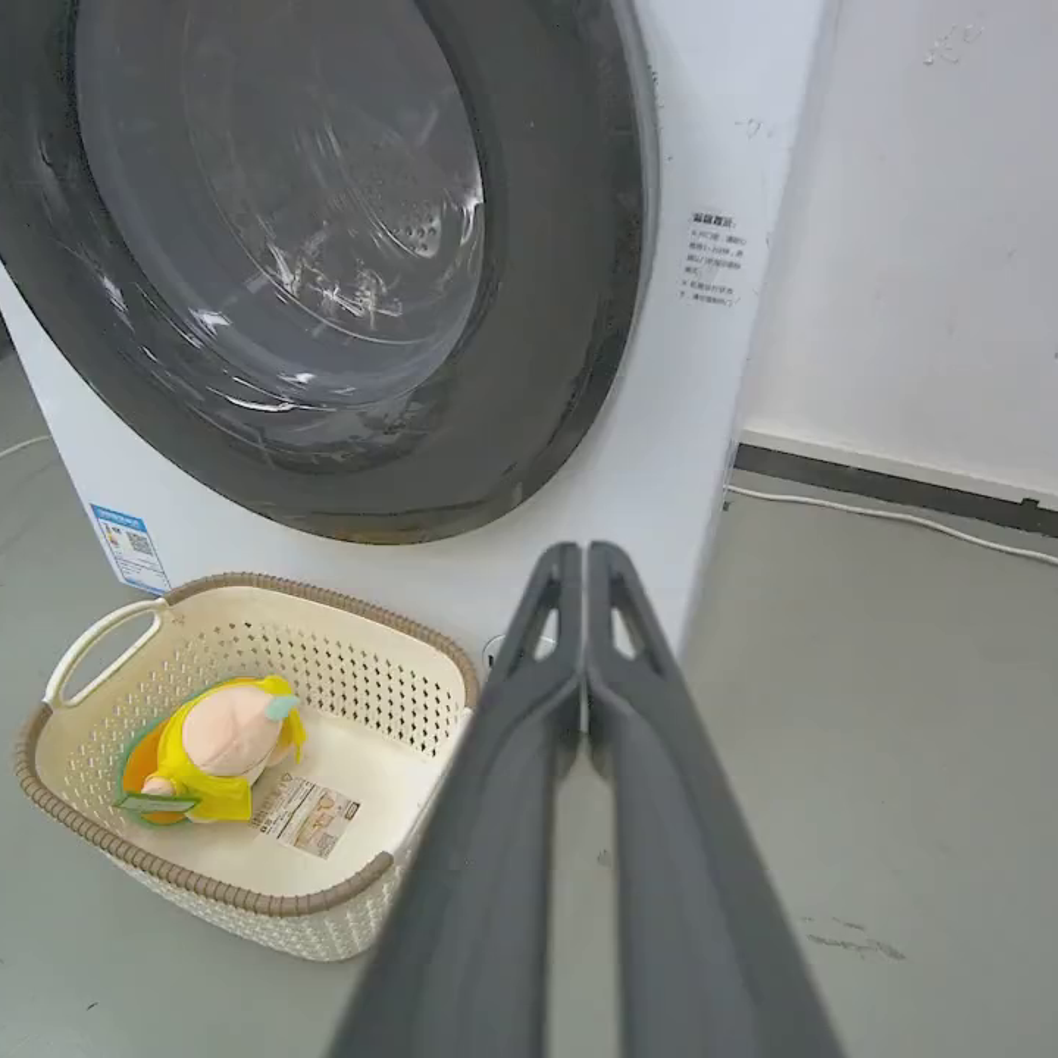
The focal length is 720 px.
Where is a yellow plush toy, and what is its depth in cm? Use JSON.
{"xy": [234, 732], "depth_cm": 52.1}
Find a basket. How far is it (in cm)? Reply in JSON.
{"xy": [384, 678], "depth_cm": 63.2}
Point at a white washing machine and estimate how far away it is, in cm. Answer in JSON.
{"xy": [371, 225], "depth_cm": 47.7}
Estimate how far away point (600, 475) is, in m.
0.484
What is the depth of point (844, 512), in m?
1.001
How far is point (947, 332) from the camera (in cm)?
85.9
